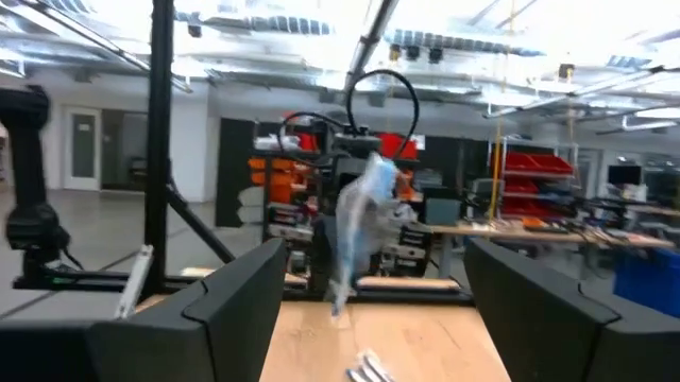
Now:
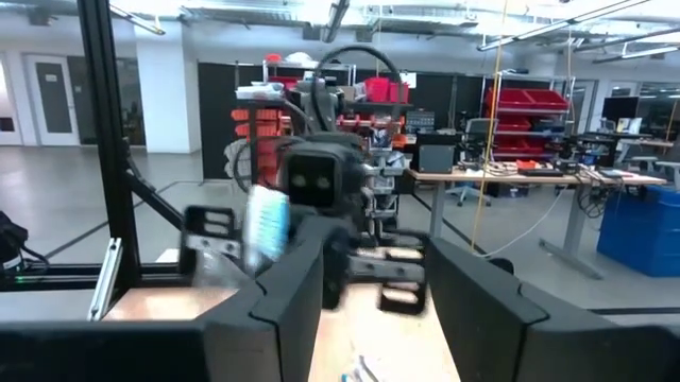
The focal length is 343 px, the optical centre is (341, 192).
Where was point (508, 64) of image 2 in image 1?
[512, 130]
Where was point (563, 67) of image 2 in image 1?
[567, 136]
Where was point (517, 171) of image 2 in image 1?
[523, 228]
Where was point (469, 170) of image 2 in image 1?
[475, 224]
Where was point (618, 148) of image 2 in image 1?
[628, 215]
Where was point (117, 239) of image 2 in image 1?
[149, 246]
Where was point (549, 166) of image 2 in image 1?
[555, 225]
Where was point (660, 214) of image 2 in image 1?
[671, 277]
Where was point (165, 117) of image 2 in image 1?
[184, 166]
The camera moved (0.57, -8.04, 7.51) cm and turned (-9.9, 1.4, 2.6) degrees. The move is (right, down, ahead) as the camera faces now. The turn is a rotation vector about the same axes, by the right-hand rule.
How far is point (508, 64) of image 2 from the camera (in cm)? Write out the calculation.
In image 1: (512, 130)
Lens distortion: small
Without the rotation = (512, 130) rotated by (9.9, -1.4, -2.6) degrees = (505, 59)
Disparity in y = 59 - 64 = -5 px, too small to triangulate
Estimated depth ≈ 529.4 cm
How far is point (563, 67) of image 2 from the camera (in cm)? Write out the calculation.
In image 1: (567, 136)
Lens distortion: small
Without the rotation = (567, 136) rotated by (9.9, -1.4, -2.6) degrees = (561, 64)
Disparity in y = 64 - 67 = -3 px, too small to triangulate
Estimated depth ≈ 531.5 cm
